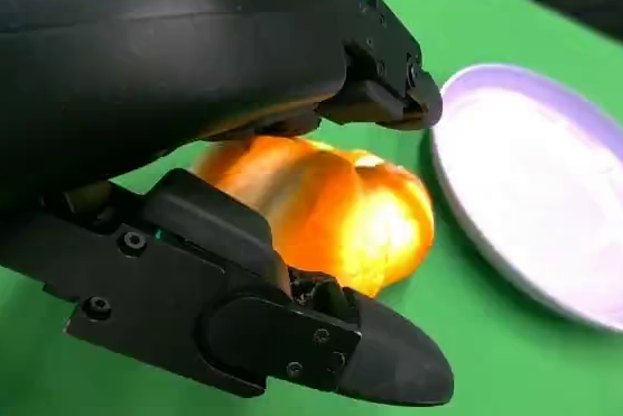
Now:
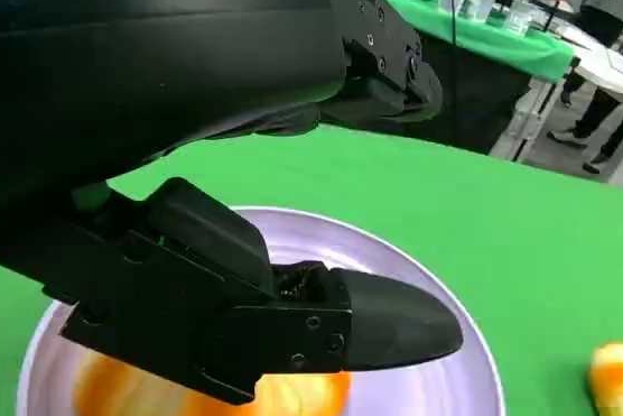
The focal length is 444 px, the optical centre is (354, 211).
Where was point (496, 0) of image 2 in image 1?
out of view
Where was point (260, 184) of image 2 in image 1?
[514, 55]
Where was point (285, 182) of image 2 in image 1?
[531, 59]
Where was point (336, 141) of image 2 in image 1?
[566, 32]
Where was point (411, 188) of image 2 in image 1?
out of view
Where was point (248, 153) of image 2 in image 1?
[500, 23]
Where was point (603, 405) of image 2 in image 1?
out of view
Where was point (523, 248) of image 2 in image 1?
out of view
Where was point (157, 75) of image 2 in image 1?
on the gripper
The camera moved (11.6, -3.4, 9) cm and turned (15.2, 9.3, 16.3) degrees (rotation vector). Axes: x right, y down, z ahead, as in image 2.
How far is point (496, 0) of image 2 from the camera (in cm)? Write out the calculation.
Same point in image 1: out of view, so can't triangulate
Depth ≈ 91.3 cm
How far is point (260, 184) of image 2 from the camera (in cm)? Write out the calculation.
Same point in image 1: (514, 55)
Lens distortion: small
Corrected for the turn = (514, 55) rotated by (-15.2, -9.3, -16.3) degrees = (401, 156)
Shift in x = 401 - 260 = 141 px
Pixels from centre = 401 - 354 = 47 px
Depth = (focal length * move right - pixels from centre * move ahead) / shift = (444 * 11.6 - 47 * 9) / 141 = (5150.4 - 423) / 141 = 4727.4 / 141 = 33.5 cm
